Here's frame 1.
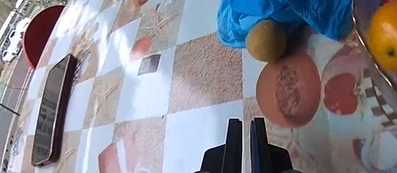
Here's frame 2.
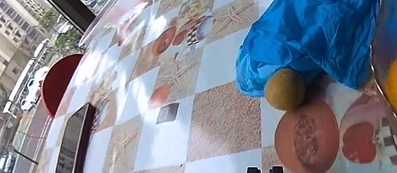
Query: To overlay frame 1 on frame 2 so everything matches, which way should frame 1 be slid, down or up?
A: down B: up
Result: A: down
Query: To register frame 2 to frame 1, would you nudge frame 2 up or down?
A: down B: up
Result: B: up
